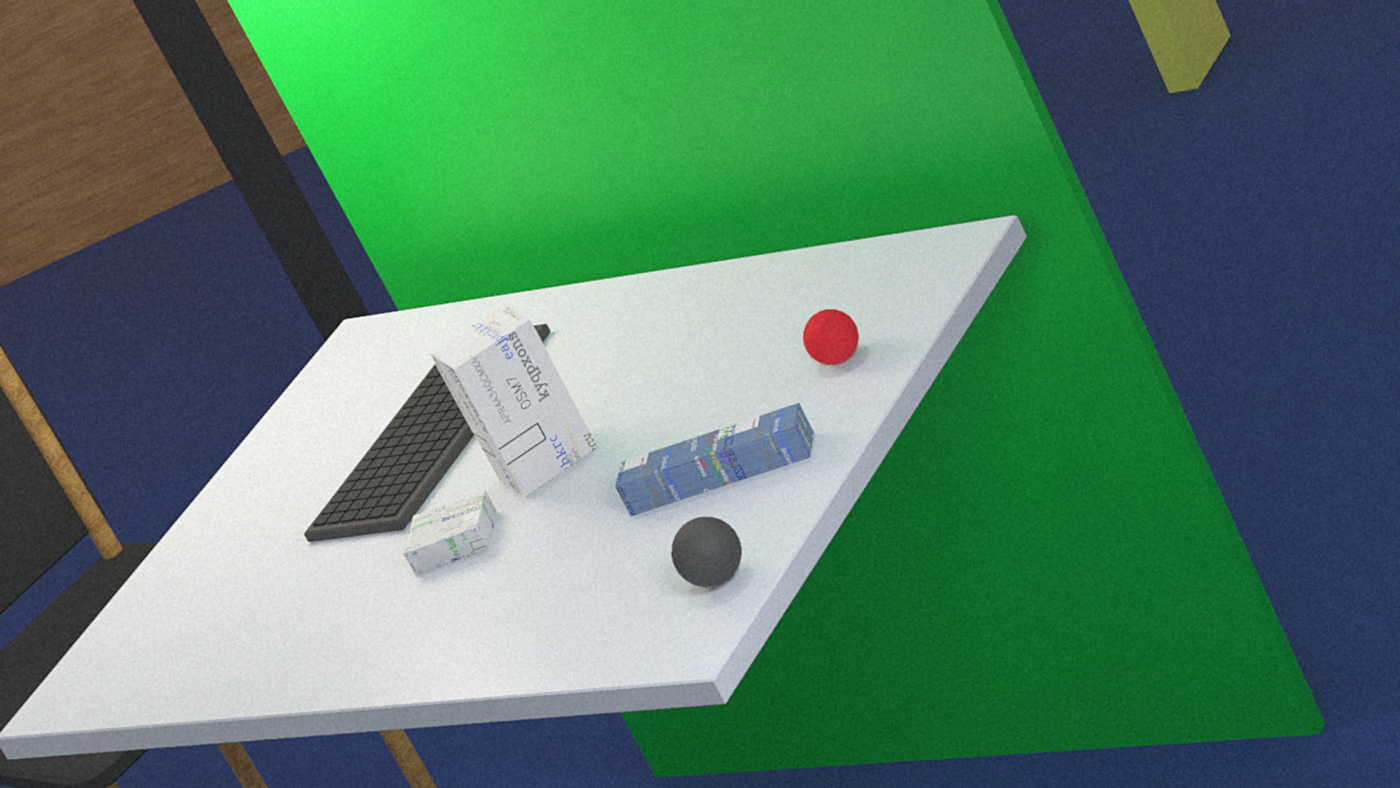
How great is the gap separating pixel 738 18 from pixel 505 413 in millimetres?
533

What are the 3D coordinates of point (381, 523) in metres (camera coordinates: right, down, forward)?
(-0.330, 0.134, 4.174)

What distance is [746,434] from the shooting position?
12.890ft

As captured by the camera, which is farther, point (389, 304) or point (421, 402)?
point (389, 304)

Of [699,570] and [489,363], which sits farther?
[489,363]

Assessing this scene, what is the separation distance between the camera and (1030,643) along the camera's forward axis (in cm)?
467.9

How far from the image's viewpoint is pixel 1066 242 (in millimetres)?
4292

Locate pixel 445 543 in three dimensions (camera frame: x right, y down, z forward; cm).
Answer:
(-25.6, 15.0, 404.8)

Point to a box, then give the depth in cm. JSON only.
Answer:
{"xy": [715, 459], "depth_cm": 392.9}

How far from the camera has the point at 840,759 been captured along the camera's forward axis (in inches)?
194.56

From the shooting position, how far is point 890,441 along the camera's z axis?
392.5cm

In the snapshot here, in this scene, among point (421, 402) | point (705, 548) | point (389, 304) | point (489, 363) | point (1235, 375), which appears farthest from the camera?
point (389, 304)

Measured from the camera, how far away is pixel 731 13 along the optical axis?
4.30 metres

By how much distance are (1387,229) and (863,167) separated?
136.3cm

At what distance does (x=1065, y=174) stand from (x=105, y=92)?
3.57 meters

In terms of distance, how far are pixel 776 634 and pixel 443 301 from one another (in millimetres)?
571

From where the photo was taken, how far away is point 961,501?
4.59 meters

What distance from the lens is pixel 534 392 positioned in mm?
4086
